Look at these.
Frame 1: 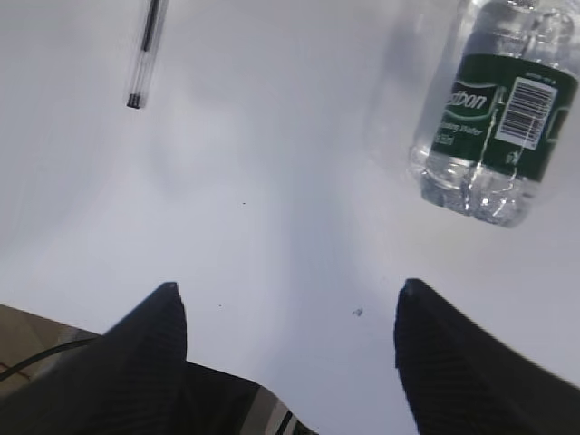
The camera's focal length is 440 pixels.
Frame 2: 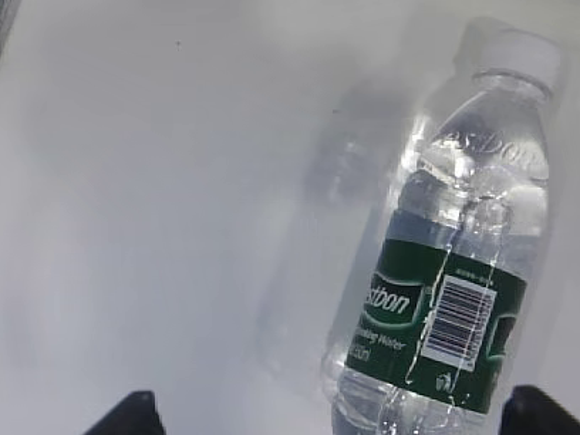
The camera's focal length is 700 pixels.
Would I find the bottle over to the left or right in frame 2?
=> right
